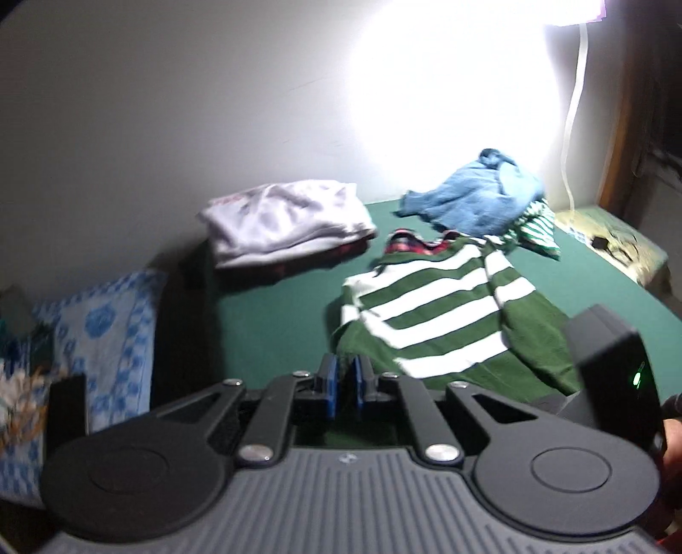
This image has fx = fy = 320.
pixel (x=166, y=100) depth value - 43 centimetres
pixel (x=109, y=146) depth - 42 centimetres
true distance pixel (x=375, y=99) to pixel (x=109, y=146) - 55 centimetres
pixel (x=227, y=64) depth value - 44 centimetres
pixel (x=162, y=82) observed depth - 40 centimetres
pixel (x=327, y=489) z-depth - 5 centimetres
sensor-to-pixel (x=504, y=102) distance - 71 centimetres
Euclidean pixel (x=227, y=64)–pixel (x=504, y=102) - 72 centimetres
